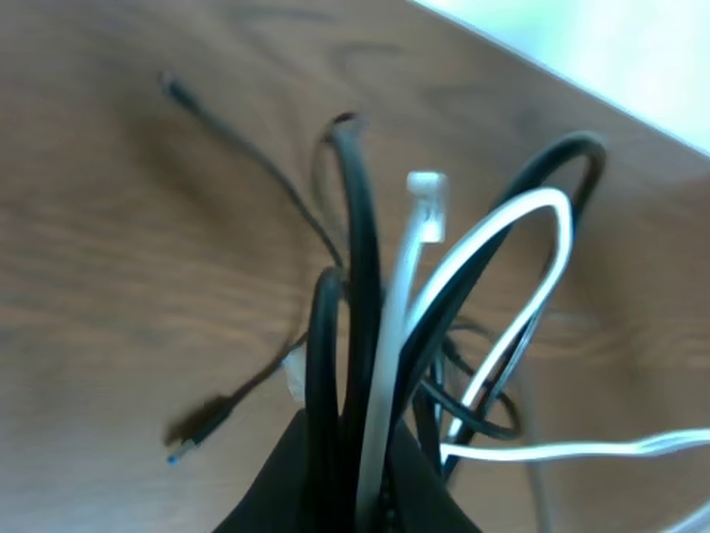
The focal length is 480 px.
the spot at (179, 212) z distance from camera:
30.7 centimeters.
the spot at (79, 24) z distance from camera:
29.7 centimeters.
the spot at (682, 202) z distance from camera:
72.4 centimeters.
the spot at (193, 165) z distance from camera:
31.9 centimeters.
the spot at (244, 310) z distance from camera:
31.7 centimeters.
